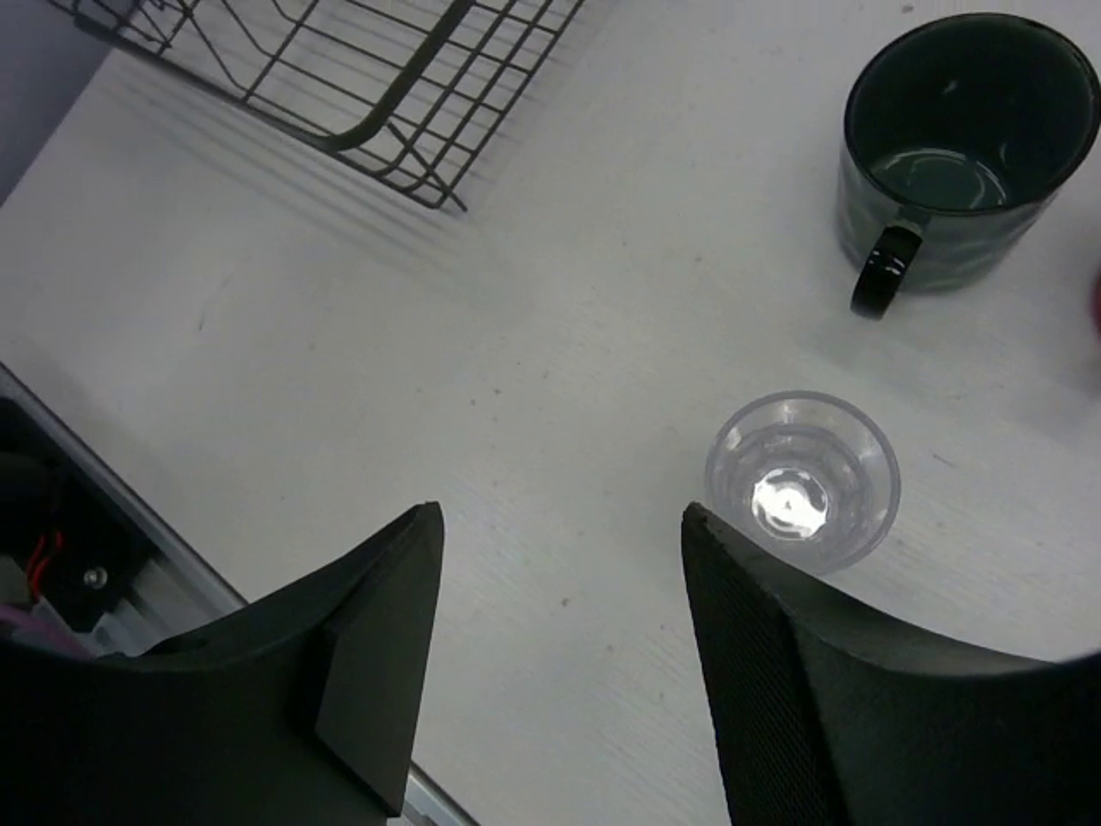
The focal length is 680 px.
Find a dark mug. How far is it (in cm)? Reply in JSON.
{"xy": [972, 116], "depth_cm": 30.4}
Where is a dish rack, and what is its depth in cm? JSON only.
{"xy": [396, 86], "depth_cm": 31.6}
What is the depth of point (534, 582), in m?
0.355
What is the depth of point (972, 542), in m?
0.302
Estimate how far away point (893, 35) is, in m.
0.369
